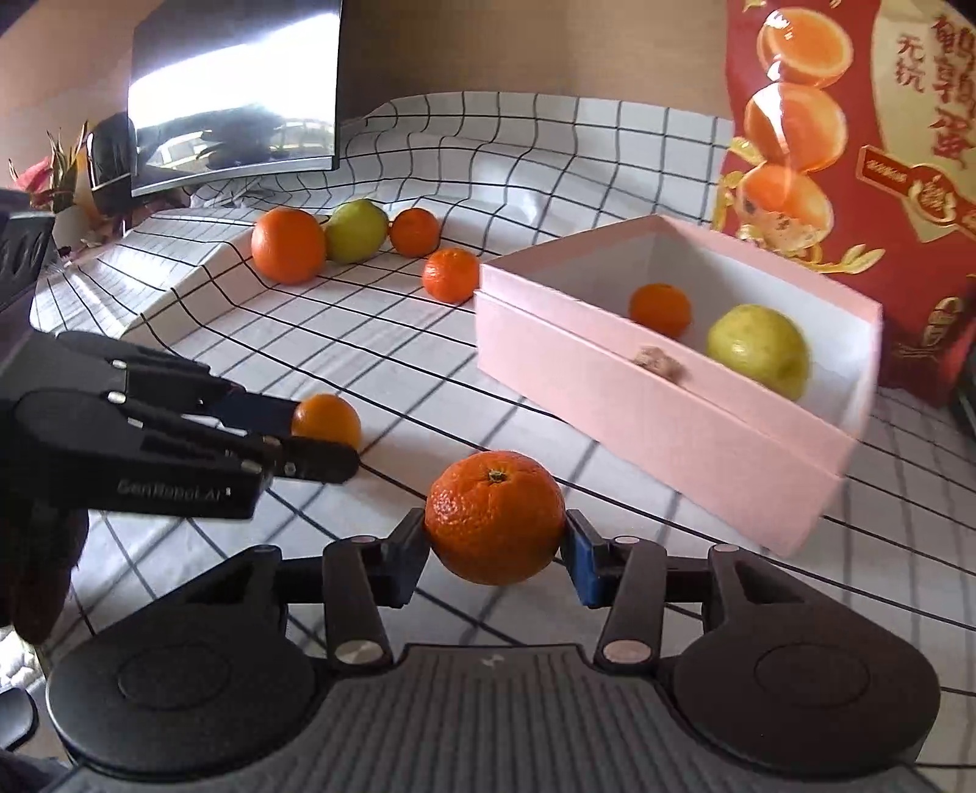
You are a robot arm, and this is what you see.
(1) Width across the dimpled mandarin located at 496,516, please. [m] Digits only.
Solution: 0.038
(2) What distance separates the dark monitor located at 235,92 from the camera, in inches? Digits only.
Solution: 17.0
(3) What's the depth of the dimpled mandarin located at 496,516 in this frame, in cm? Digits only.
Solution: 11.3
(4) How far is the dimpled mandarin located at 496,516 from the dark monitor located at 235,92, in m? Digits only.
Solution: 0.657
